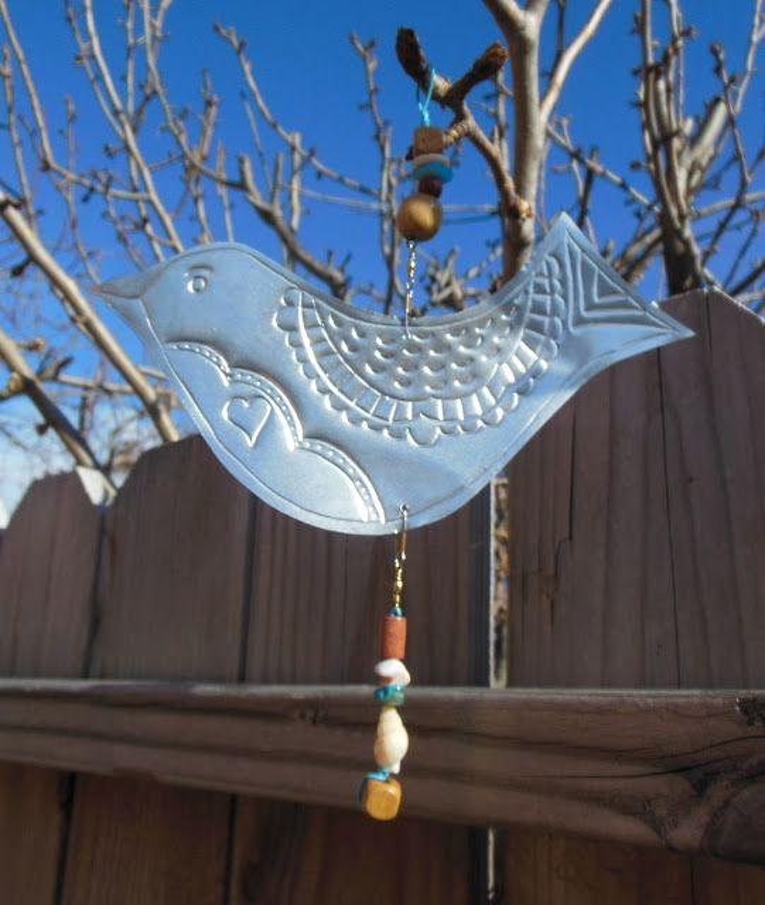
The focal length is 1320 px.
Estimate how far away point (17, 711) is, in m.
1.453
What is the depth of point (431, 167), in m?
1.147
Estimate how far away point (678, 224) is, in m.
1.892
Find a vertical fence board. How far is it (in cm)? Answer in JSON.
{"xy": [341, 648], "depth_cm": 129.1}
